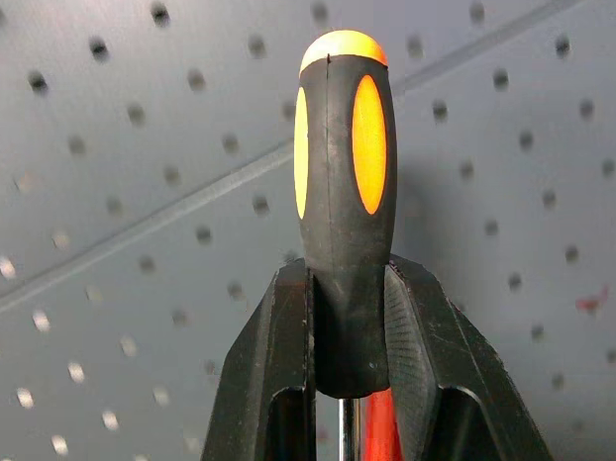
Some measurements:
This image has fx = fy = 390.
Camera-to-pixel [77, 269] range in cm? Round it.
About 15 cm.

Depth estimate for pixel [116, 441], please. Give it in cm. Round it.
About 17 cm.

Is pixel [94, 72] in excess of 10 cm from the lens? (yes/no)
Yes.

